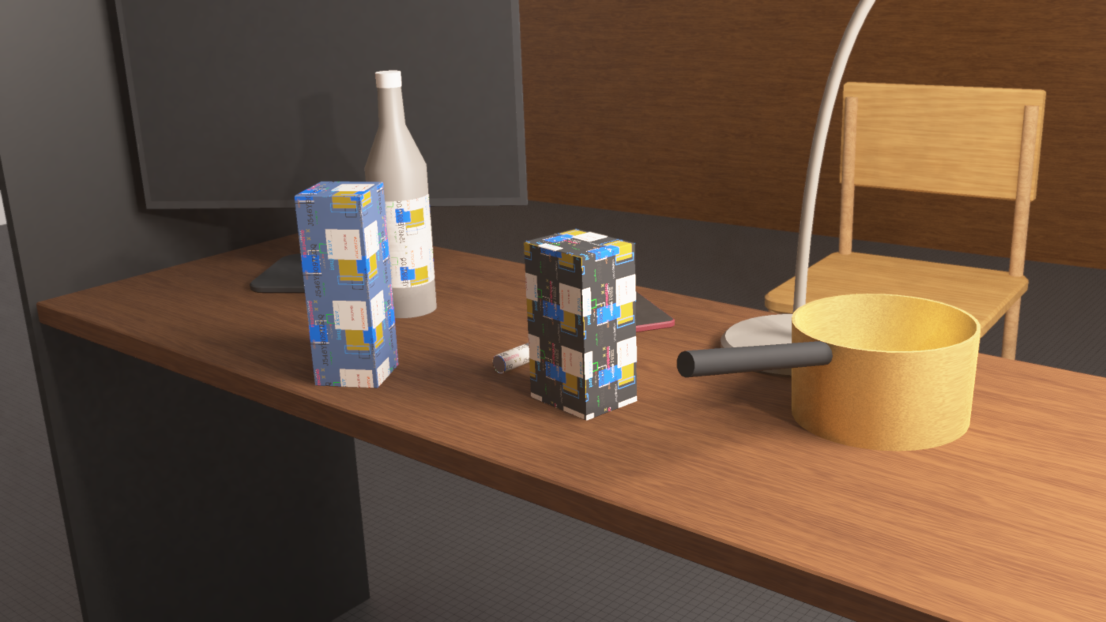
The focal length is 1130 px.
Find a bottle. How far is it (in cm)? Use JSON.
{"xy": [403, 202], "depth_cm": 138.1}
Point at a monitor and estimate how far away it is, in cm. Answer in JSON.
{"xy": [314, 100], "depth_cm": 154.0}
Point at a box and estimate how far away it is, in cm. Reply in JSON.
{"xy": [347, 282], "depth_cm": 117.1}
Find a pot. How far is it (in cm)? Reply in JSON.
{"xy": [868, 380], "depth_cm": 99.8}
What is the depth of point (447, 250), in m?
1.731
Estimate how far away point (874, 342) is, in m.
1.153
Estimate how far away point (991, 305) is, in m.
2.235
